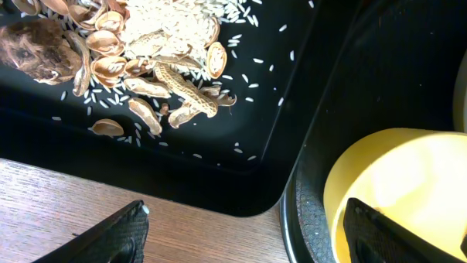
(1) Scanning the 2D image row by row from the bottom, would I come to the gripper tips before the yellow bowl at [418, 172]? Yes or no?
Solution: Yes.
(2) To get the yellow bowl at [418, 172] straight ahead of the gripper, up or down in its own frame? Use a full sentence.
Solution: For pointing at the yellow bowl at [418, 172], the required vertical shift in gripper coordinates is down.
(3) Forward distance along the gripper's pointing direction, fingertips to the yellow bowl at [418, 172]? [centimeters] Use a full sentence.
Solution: The fingertips would draw level with the yellow bowl at [418, 172] after a forward move of 8.2cm.
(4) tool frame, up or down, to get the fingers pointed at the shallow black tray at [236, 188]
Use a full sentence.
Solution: For pointing at the shallow black tray at [236, 188], the required vertical shift in the tool frame is down.
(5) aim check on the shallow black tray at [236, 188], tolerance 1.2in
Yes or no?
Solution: No
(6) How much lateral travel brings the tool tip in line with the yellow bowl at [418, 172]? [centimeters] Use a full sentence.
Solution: The left-right offset of the yellow bowl at [418, 172] with respect to the end effector is 12.9cm right.
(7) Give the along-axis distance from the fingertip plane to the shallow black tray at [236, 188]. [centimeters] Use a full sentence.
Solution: Along where the gripper points, the separation between its tips and the shallow black tray at [236, 188] is 7.0cm.
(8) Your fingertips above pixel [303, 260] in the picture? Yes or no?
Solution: Yes.
